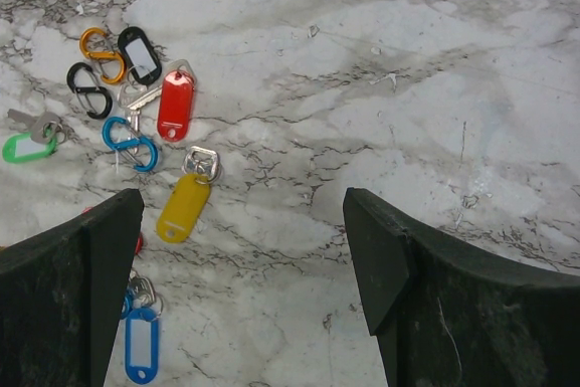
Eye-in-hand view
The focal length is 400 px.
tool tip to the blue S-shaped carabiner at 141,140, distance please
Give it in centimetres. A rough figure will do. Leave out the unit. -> 14
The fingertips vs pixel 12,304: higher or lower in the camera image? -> higher
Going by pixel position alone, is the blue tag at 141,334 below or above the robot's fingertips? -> below
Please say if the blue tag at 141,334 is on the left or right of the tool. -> left
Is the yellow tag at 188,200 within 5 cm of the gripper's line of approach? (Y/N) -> N
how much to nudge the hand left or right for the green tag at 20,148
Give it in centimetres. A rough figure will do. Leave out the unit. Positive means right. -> -18
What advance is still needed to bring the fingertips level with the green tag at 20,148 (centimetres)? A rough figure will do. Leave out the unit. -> 11
